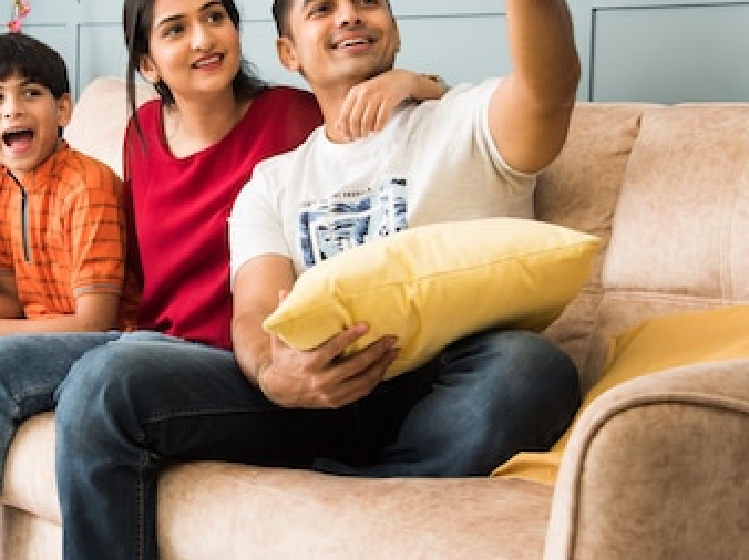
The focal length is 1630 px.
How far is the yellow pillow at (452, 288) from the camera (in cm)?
188.8
